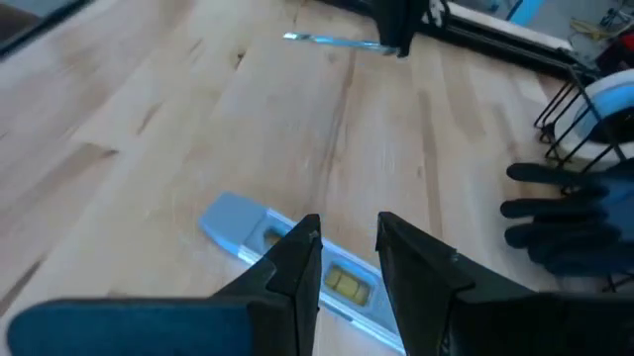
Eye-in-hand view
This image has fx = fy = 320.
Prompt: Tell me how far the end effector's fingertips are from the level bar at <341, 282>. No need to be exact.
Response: 5 inches.

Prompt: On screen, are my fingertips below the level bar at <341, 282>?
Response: No.

